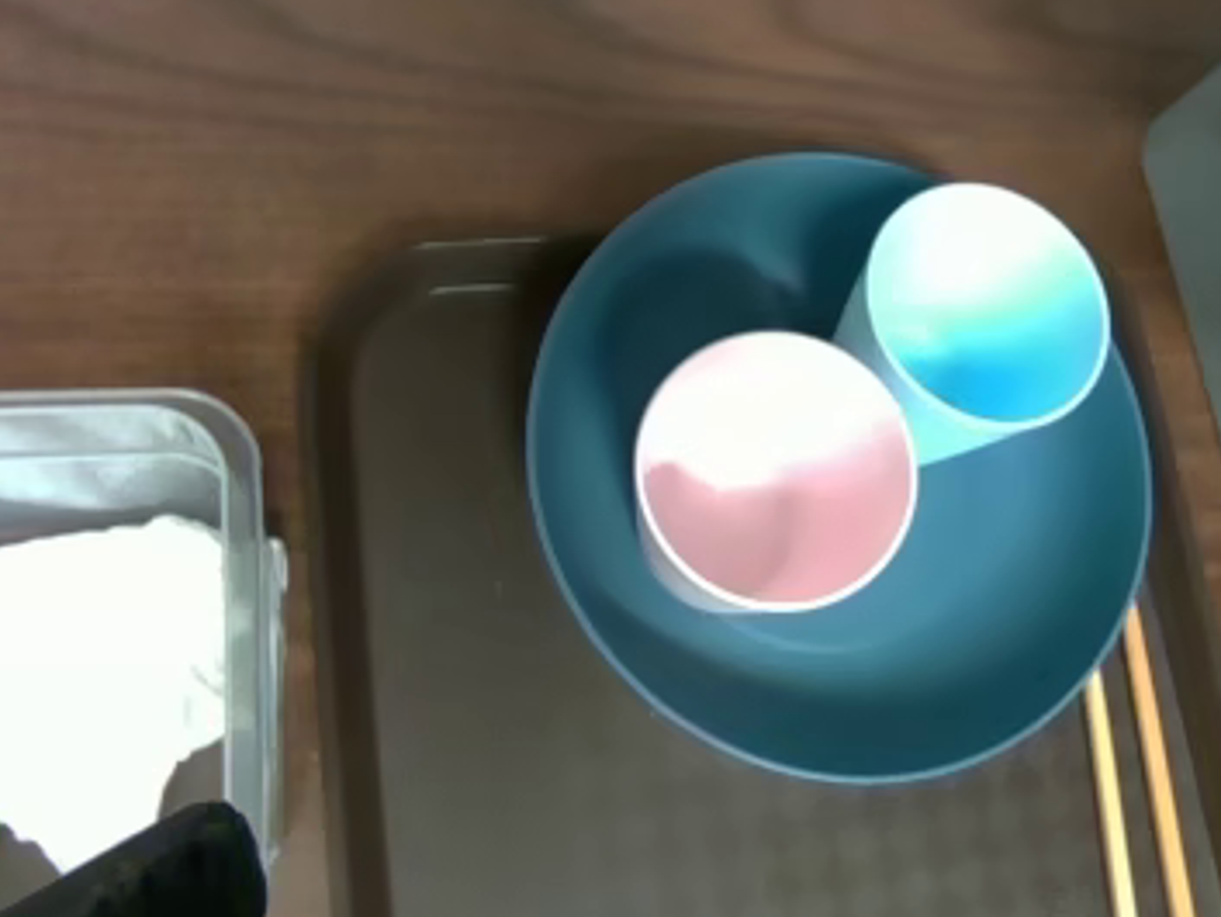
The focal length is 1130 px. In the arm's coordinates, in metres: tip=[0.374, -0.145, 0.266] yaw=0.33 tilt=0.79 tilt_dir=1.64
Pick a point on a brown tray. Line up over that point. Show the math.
Brown tray: at (634, 908)
Spot straight below the gripper: (536, 819)
Error right in the image: about 0.031 m
Error up in the image: about -0.026 m
Image right, in the arm's axes = (cos(yaw), sin(yaw)) = (cos(0.33), sin(0.33)) = (0.946, 0.324)
Image up, in the arm's axes = (-sin(yaw), cos(yaw)) = (-0.324, 0.946)
Move = error right * image right + error up * image up = 0.031 * (0.946, 0.324) + (-0.026) * (-0.324, 0.946) = (0.038, -0.015) m
Target = tip + move = (0.374, -0.145) + (0.038, -0.015) = (0.412, -0.160) m
Distance to move = sqrt(0.038^2 + (-0.015)^2) = 0.041 m
Lined up before the move (within 0.02 m)? 0.041 >= 0.02, so no
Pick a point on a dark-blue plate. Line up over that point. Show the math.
Dark-blue plate: at (880, 686)
Spot straight below the gripper: (536, 819)
Error right in the image: about 0.108 m
Error up in the image: about 0.043 m
Image right, in the arm's axes = (cos(yaw), sin(yaw)) = (cos(0.33), sin(0.33)) = (0.946, 0.324)
Image up, in the arm's axes = (-sin(yaw), cos(yaw)) = (-0.324, 0.946)
Move = error right * image right + error up * image up = 0.108 * (0.946, 0.324) + 0.043 * (-0.324, 0.946) = (0.088, 0.076) m
Target = tip + move = (0.374, -0.145) + (0.088, 0.076) = (0.462, -0.069) m
Distance to move = sqrt(0.088^2 + 0.076^2) = 0.116 m
Lined up before the move (within 0.02 m)? 0.116 >= 0.02, so no
